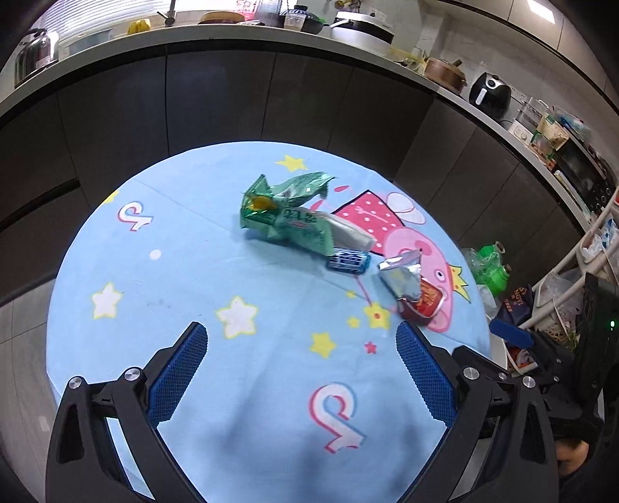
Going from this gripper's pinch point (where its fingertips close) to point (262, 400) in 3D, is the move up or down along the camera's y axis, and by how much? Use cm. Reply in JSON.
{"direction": "down", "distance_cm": 7.1}

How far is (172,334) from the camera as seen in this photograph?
16.9 cm

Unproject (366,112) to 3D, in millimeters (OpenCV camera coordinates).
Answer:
(286, -670, 896)

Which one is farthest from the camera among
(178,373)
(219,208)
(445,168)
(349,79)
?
(445,168)

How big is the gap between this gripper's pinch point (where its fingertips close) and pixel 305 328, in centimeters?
7.5

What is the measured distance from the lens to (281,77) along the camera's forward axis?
1.986 feet

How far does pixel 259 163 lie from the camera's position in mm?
335

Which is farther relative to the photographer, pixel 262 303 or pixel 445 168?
pixel 445 168

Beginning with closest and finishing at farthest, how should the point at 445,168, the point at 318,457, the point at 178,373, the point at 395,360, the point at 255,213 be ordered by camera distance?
the point at 178,373, the point at 318,457, the point at 395,360, the point at 255,213, the point at 445,168

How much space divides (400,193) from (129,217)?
41.0cm

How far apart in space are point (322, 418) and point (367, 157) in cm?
126.1

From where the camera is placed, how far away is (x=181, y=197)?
262 mm

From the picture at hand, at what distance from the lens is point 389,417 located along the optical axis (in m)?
0.16

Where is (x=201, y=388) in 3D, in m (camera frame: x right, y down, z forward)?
(-0.078, 0.098, 0.150)

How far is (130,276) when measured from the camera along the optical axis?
0.613ft

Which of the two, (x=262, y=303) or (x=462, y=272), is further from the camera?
(x=462, y=272)

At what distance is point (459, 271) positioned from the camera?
0.950 feet

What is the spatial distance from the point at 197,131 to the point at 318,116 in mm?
466

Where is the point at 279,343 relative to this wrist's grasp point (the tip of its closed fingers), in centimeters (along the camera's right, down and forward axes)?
(-2.0, 3.4, 5.7)

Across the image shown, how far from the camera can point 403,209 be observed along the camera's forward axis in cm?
34.4

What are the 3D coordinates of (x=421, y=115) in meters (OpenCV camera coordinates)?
(0.683, -0.843, 1.070)

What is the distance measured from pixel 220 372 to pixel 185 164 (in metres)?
0.29

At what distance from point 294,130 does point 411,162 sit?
35.15 inches

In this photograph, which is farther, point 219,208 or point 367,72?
point 367,72

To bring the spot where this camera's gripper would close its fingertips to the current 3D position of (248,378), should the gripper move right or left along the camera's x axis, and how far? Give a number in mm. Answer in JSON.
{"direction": "left", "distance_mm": 43}

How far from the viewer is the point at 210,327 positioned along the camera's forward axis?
0.18 metres

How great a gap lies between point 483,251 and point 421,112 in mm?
841
